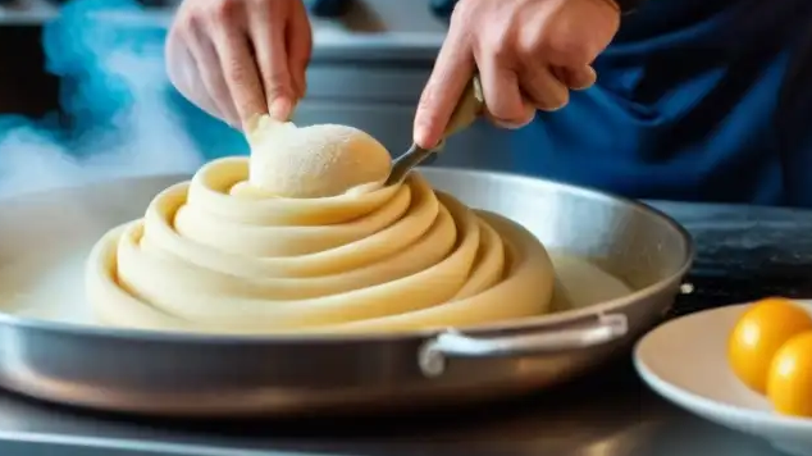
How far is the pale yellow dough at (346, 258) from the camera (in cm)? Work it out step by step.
Edge pixels: (92, 249), (553, 270)
Physical size ~ 33.7 cm
Size in pixels = sqrt((553 - 92)**2 + (270 - 249)**2) = 461 px
Focal length ~ 1810 px
Distance from the camera = focal length * physical size / size in pixels = 1810 * 33.7 / 461 = 132.3 cm
